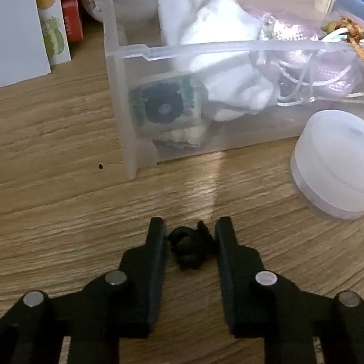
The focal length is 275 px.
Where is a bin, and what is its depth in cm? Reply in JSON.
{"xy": [121, 101], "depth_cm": 10.7}
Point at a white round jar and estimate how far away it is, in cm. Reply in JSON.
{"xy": [344, 167], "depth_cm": 12.6}
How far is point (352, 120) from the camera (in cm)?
15.1
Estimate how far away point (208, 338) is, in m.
0.099
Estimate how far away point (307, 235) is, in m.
0.133
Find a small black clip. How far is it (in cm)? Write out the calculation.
Position in the image: (190, 248)
Opposite edges: (182, 225), (202, 264)
Apparent size = sqrt((202 - 182)^2 + (264 - 225)^2) = 44 px
Physical size ≈ 2.0 cm
Distance = focal length * physical size / apparent size = 275 * 2.0 / 44 = 12.5 cm
